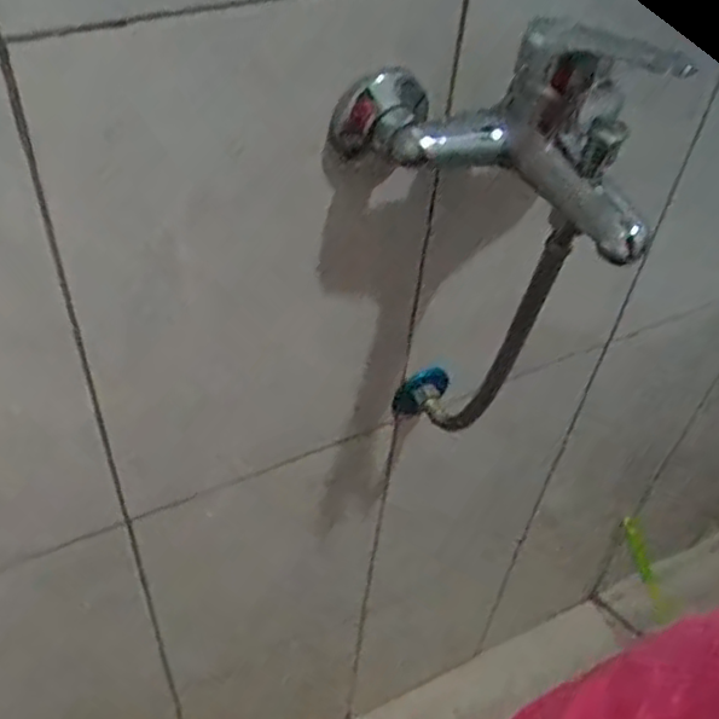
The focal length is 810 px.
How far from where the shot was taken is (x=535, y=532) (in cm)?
123.2

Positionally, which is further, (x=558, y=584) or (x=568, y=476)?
(x=558, y=584)

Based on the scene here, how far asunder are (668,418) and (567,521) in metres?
0.251

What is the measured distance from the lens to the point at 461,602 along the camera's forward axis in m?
1.308

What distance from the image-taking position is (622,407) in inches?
39.43

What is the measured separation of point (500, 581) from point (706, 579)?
0.414 m

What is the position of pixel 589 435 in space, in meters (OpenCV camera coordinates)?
(0.300, 0.099, 1.057)

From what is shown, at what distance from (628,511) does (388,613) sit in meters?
0.414

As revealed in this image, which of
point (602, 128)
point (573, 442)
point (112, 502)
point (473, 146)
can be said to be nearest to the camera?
point (602, 128)

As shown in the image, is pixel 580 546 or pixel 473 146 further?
pixel 580 546

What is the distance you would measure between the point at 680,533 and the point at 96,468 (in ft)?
3.453

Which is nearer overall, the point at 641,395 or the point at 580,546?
the point at 641,395

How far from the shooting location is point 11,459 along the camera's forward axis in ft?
1.766

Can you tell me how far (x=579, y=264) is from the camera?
724 mm

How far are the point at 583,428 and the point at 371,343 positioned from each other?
1.678 ft

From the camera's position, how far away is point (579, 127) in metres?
0.440

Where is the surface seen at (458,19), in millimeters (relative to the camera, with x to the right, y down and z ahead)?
(59, -203, 487)

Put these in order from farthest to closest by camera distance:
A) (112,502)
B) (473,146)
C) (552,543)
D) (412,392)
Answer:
(552,543) > (412,392) > (112,502) > (473,146)

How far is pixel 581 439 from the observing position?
3.505 feet

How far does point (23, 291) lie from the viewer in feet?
1.429

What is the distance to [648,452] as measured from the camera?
111.7cm

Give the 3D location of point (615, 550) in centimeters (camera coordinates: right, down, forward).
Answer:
(41.7, 31.1, 131.7)

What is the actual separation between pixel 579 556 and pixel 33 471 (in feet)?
3.202
